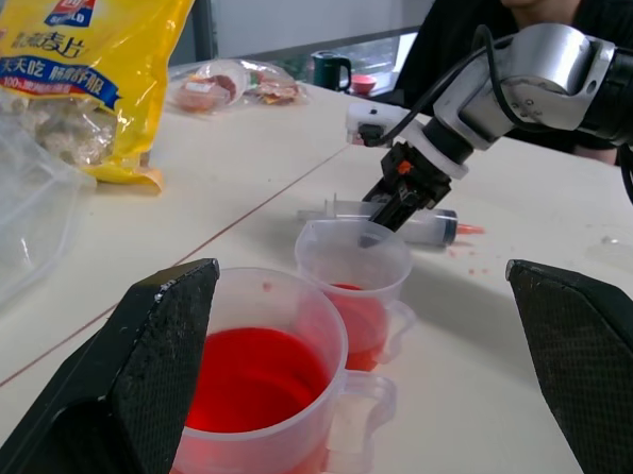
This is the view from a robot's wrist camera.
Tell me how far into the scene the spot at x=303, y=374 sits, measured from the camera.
0.223 metres.

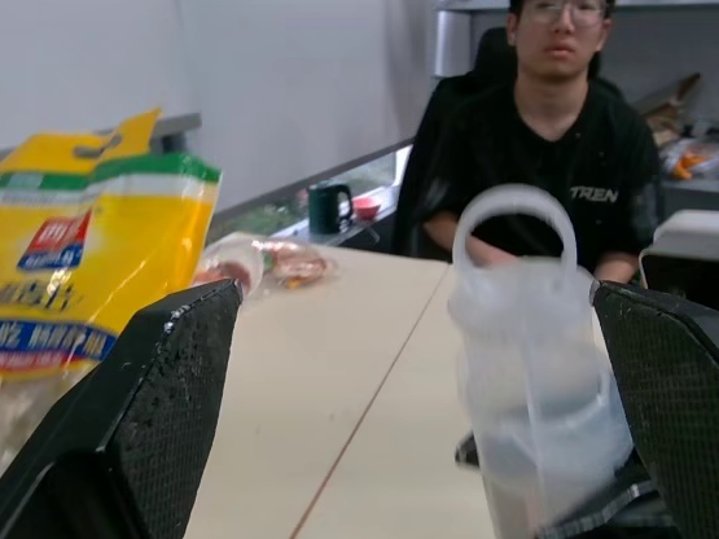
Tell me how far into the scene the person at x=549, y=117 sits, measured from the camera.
0.935 metres.

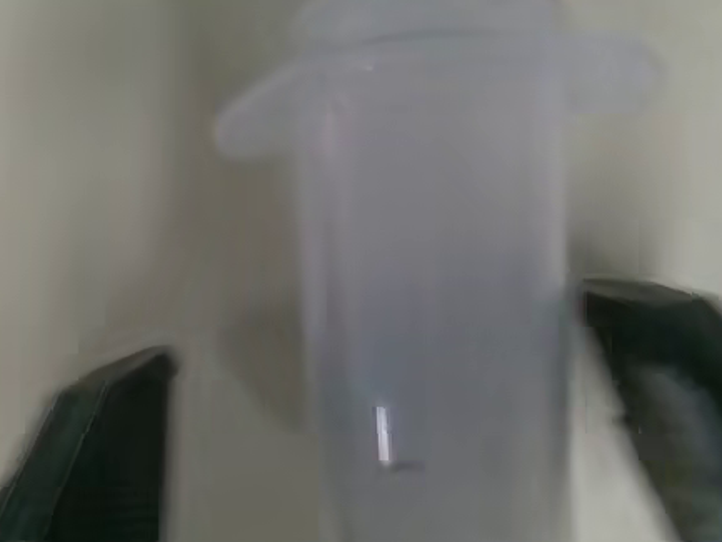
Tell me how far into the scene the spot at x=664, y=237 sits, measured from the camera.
0.109 metres.

